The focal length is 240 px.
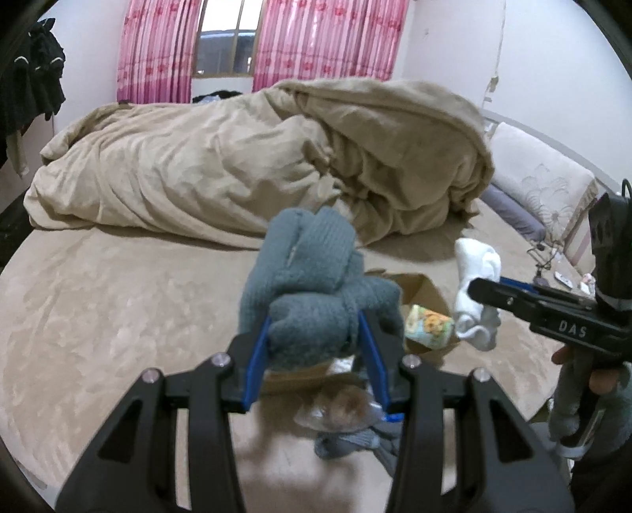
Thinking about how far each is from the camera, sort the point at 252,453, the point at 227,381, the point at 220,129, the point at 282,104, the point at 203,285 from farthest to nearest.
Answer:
the point at 282,104 > the point at 220,129 > the point at 203,285 > the point at 252,453 > the point at 227,381

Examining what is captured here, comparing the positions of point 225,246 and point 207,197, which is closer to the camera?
point 207,197

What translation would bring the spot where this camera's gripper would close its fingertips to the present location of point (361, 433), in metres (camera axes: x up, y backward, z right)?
(-0.143, -0.060, 0.047)

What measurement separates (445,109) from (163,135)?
1.754 ft

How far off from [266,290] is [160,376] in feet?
0.233

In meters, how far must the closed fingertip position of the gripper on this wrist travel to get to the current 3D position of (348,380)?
0.130

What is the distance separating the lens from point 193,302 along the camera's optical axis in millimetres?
304

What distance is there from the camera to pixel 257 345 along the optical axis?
0.090 meters

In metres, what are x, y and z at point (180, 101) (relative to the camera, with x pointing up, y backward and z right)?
(1.606, -1.867, -1.396)

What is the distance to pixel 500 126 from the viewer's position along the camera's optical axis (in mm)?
986

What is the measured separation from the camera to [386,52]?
200.2 cm

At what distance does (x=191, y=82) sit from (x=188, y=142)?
8.156ft

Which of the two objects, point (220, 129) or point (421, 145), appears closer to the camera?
point (421, 145)

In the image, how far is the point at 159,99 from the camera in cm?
179.3

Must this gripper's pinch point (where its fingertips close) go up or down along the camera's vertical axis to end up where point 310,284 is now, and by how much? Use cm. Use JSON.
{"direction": "up", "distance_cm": 2.0}

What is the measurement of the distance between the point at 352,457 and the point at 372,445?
0.029 metres

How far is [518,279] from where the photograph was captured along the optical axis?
509 millimetres

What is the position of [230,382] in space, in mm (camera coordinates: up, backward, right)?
(-43, -70, -28)

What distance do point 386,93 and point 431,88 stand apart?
0.076 metres

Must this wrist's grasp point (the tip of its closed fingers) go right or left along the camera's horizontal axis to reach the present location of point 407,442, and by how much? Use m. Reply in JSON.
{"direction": "right", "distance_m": 0.025}

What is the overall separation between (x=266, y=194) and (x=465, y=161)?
34.9 centimetres

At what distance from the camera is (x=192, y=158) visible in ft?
1.187

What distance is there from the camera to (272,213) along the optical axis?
0.400 metres

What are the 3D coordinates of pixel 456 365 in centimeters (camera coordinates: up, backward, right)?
(-16.4, -29.0, 21.3)

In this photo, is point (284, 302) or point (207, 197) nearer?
point (284, 302)

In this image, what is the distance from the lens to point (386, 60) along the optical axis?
206.9 centimetres

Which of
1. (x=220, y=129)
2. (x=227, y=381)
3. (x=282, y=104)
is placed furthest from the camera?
(x=282, y=104)
